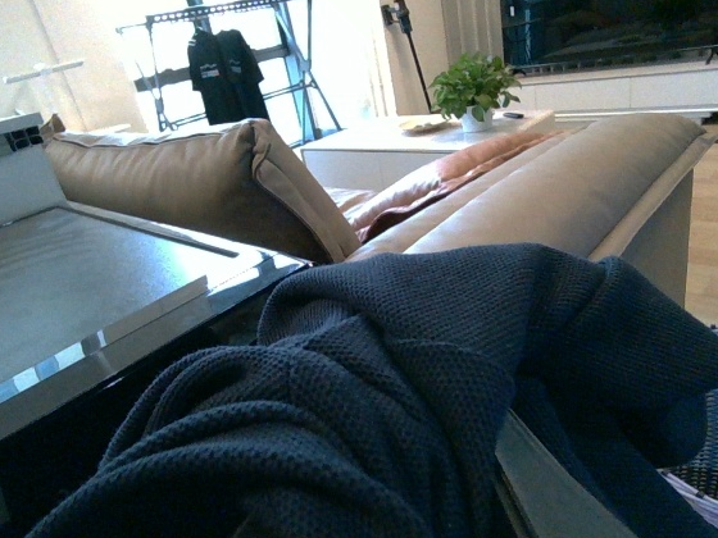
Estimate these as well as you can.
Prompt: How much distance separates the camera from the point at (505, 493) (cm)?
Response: 6.1

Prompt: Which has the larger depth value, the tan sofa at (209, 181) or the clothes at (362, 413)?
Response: tan sofa

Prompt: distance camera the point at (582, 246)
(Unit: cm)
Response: 69.0

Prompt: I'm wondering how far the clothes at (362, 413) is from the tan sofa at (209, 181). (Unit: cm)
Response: 67.6

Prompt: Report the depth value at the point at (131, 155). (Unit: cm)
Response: 86.2

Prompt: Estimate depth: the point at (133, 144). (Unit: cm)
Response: 89.1

